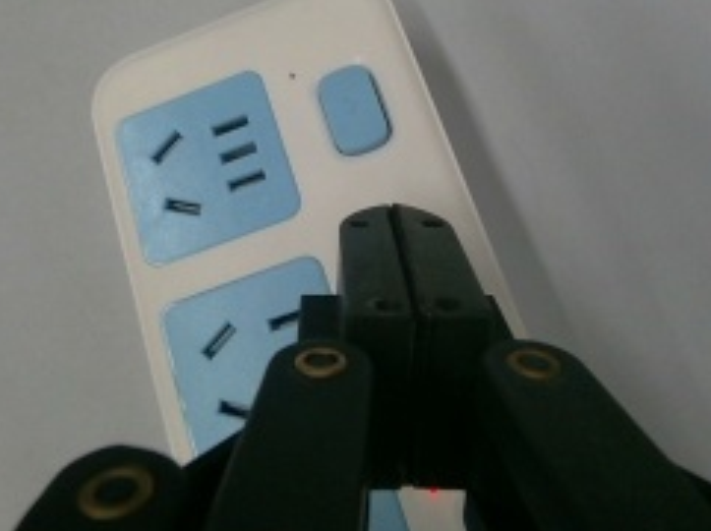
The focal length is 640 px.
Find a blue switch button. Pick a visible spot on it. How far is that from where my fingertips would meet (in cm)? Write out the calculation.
Where the fingertips would meet: pixel (374, 246), depth: about 11.2 cm
Blue switch button: pixel (355, 110), depth: about 12.9 cm
Ahead = object depth - fingertip depth = 12.9 - 11.2 = 1.7 cm
Right of the fingertips: about -0.2 cm
Down from the fingertips: about -2.6 cm
Straight-line distance = sqrt(ahead^2 + right^2 + down^2) = sqrt(1.7^2 + (-0.2)^2 + (-2.6)^2) = 3.1 cm
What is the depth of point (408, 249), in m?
0.087
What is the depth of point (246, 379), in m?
0.121
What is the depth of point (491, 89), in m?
0.156
